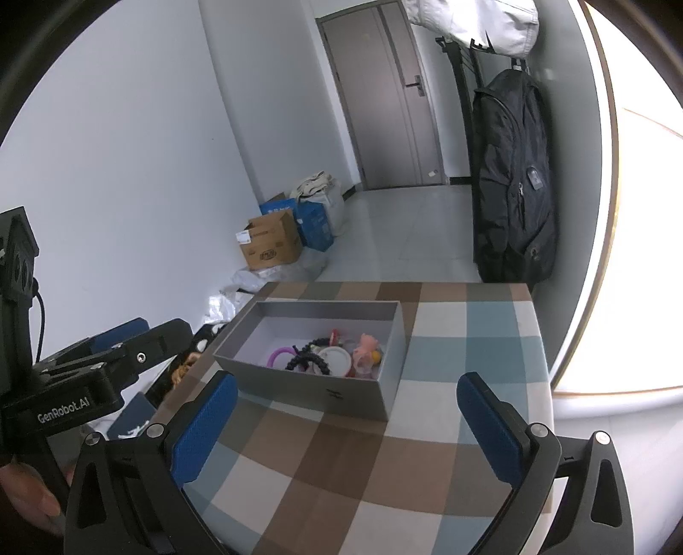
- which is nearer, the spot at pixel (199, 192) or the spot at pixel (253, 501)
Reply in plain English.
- Comparing the spot at pixel (199, 192) and the spot at pixel (253, 501), the smaller distance from the camera belongs to the spot at pixel (253, 501).
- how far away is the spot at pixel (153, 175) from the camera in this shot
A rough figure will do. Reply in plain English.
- In camera coordinates, the spot at pixel (153, 175) has a depth of 79 cm.
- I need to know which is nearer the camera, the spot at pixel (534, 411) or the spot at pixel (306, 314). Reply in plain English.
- For the spot at pixel (534, 411) versus the spot at pixel (306, 314), closer to the camera is the spot at pixel (534, 411).
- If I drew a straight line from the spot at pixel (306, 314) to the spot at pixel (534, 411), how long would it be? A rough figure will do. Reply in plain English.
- The distance from the spot at pixel (306, 314) to the spot at pixel (534, 411) is 26 cm.
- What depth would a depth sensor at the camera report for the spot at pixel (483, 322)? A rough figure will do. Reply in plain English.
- In camera coordinates, the spot at pixel (483, 322) has a depth of 28 cm.
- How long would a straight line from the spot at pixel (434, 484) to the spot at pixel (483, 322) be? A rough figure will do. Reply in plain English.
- Measured point to point, the spot at pixel (434, 484) and the spot at pixel (483, 322) are 19 cm apart.
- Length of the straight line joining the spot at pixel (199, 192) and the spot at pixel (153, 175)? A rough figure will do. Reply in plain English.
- The distance from the spot at pixel (199, 192) to the spot at pixel (153, 175) is 26 cm.
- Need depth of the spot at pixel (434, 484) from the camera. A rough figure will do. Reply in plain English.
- The photo places the spot at pixel (434, 484) at a depth of 16 cm.
